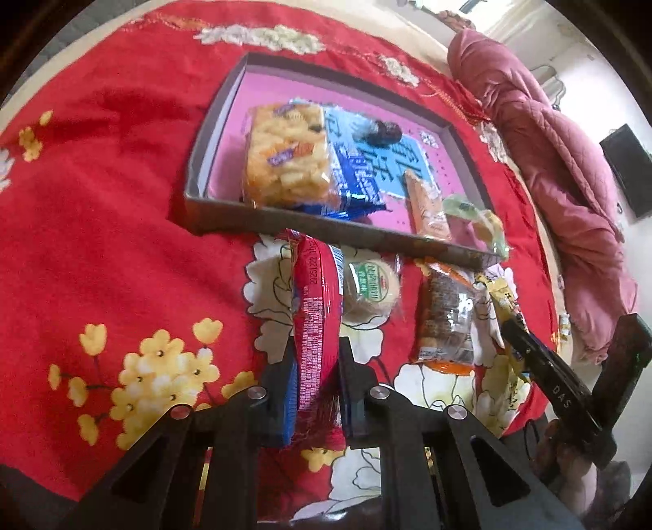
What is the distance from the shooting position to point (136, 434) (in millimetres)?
83

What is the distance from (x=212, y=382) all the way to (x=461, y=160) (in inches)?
14.40

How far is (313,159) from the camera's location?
12.3 cm

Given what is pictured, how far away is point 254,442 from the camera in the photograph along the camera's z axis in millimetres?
59

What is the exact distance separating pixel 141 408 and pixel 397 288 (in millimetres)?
170

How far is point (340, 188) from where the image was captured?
0.16 meters

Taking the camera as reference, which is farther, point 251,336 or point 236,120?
point 236,120

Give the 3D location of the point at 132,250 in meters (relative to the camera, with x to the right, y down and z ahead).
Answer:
(-0.107, -0.016, 0.113)

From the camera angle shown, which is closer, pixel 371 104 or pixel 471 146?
pixel 371 104

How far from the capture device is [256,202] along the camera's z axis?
12.5 centimetres

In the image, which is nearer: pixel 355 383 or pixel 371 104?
pixel 355 383

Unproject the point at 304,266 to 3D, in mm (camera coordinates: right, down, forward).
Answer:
(-7, -6, 111)

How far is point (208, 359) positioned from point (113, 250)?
0.09 m

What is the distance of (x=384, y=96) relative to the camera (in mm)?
255

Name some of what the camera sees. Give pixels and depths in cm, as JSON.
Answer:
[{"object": "red snack packet", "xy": [316, 326], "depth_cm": 10.2}]

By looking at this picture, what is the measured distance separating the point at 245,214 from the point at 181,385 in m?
0.10

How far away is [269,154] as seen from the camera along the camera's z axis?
0.12 m

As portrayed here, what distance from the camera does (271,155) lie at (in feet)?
0.39
